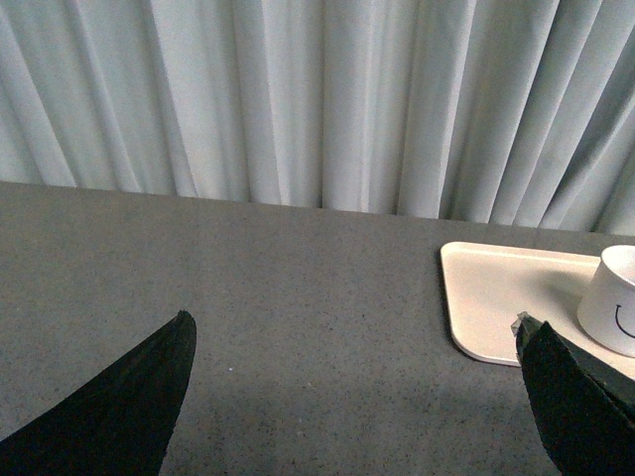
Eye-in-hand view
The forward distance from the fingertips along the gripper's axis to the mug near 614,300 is 230 mm.
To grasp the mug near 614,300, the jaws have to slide right.
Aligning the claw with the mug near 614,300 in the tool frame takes 287 mm right and 174 mm down.
